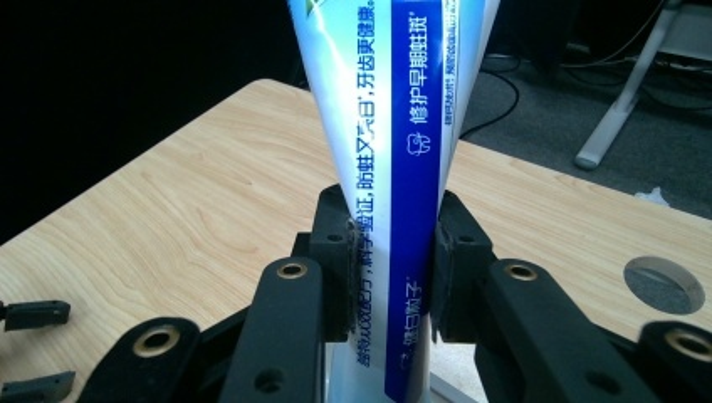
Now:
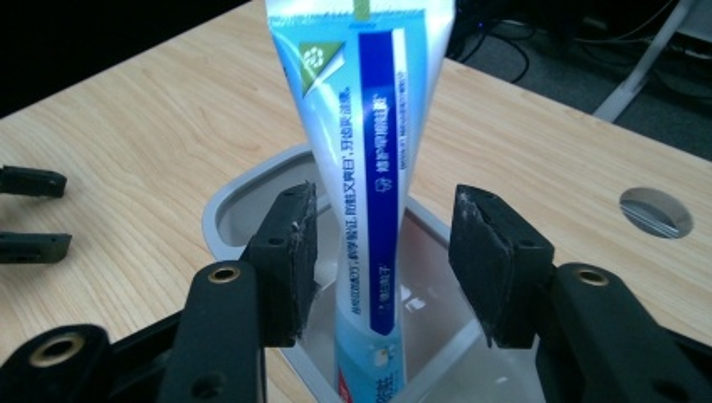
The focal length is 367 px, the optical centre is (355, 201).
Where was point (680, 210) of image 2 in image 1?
[689, 278]
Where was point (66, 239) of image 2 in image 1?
[70, 376]
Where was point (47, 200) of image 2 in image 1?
[53, 328]
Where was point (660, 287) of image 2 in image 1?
hidden
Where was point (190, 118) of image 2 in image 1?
[188, 222]
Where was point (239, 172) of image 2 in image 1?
[238, 278]
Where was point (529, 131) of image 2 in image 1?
[523, 204]
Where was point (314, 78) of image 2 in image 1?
moved
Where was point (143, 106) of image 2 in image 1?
[143, 213]
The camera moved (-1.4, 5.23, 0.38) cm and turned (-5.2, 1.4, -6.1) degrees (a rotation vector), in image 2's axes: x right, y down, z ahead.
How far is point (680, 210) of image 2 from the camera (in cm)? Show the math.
Match in image 1: (689, 278)
Lens distortion: small
With the camera's turn undone = (689, 278) rotated by (5.2, -1.4, 6.1) degrees = (659, 276)
Parallax in y = 276 − 210 = 66 px
Pixels from centre = 276 − 201 = 75 px
Depth = (focal length × move down − pixels from centre × move ahead) / parallax = (367 × 5.23 − 75 × 0.38) / 66 = (1919.41 − 28.5) / 66 = 1890.91 / 66 = 28.7 cm
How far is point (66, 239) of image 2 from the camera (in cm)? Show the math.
Match in image 1: (70, 376)
Lens distortion: small
With the camera's turn undone = (70, 376) rotated by (5.2, -1.4, 6.1) degrees = (50, 309)
Parallax in y = 309 − 239 = 70 px
Pixels from centre = 309 − 201 = 108 px
Depth = (focal length × move down − pixels from centre × move ahead) / parallax = (367 × 5.23 − 108 × 0.38) / 70 = (1919.41 − 41.04) / 70 = 1878.37 / 70 = 26.8 cm
